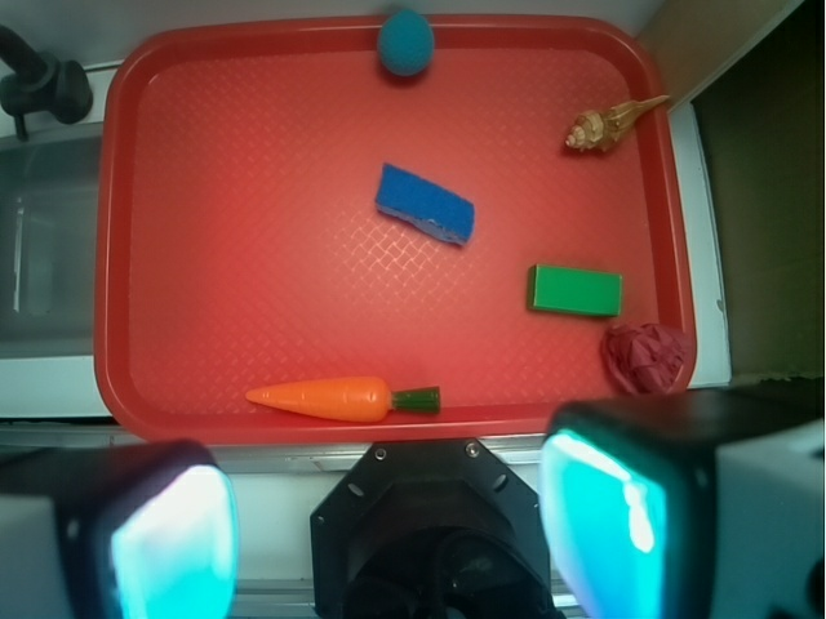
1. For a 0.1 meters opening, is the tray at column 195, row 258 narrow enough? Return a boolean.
False
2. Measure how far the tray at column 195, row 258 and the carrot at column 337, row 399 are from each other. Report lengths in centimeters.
13.4 centimeters
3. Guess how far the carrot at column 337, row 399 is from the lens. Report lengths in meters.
0.260 meters
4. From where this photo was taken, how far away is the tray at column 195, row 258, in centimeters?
28.0 centimeters
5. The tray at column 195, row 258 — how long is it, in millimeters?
388 millimeters
